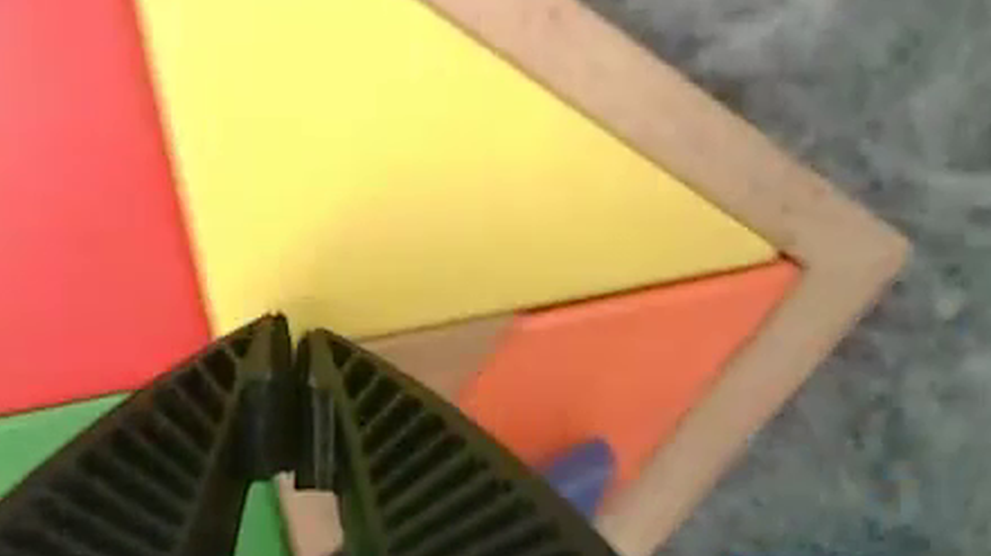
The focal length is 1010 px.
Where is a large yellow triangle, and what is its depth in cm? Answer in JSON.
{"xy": [384, 181], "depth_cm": 12.4}
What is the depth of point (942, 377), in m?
0.139
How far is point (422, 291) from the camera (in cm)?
12.8
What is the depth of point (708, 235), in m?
0.126
